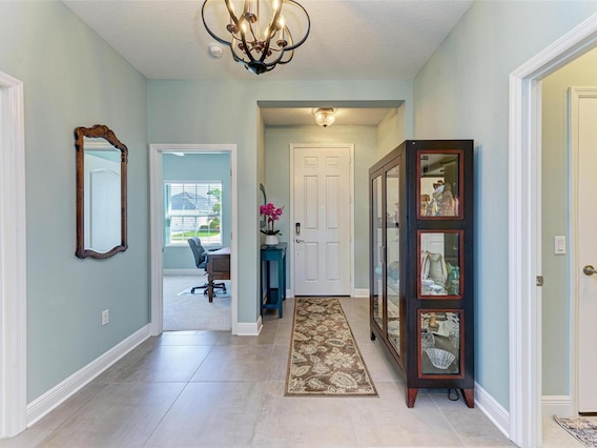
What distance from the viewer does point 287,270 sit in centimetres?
477

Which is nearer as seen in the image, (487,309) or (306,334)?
(487,309)

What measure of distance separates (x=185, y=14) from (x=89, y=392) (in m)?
2.87

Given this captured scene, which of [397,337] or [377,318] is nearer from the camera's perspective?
[397,337]

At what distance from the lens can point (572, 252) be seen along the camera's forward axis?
1802 mm

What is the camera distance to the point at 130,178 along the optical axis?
302cm

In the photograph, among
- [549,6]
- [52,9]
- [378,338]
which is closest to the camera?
[549,6]

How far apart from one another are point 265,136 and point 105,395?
374 cm

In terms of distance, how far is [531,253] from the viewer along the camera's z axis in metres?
1.59

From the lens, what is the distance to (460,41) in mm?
2229

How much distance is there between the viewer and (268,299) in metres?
4.25

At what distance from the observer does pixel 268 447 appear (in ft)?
5.43

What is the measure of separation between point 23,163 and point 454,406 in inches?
124

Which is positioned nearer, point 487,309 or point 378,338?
point 487,309

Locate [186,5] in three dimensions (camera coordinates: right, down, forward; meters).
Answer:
(-0.79, -1.55, 2.13)

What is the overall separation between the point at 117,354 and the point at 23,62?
2.34 meters

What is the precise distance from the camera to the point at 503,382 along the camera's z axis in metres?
1.75

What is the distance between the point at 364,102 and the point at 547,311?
8.36 feet

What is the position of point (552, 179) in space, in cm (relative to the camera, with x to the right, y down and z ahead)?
(157, -28, 180)

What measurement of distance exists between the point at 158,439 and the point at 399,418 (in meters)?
1.46

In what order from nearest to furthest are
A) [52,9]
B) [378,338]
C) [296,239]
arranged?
[52,9] → [378,338] → [296,239]

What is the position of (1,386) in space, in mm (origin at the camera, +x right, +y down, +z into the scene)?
(-1722, 943, 1772)

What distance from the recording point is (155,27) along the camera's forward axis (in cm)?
239
